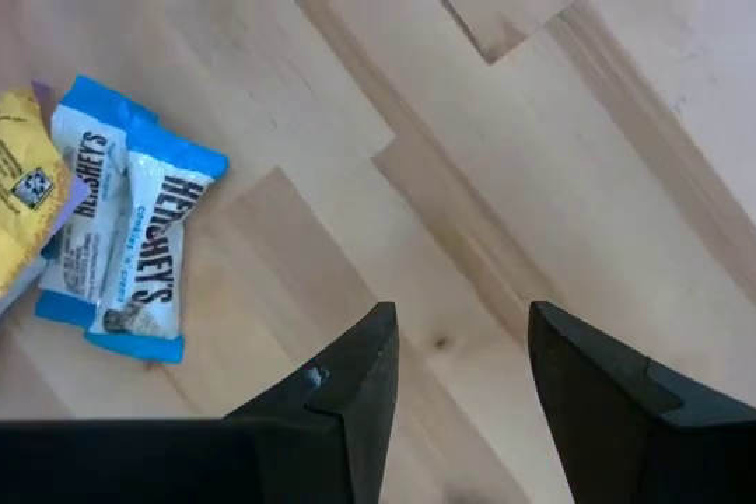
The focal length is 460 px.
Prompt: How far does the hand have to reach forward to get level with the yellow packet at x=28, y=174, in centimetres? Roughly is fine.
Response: 5 centimetres

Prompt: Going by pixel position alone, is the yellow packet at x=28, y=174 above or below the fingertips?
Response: above

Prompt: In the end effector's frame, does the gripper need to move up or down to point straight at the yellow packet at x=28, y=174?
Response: up

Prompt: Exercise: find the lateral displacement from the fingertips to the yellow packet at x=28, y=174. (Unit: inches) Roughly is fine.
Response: left: 6 inches

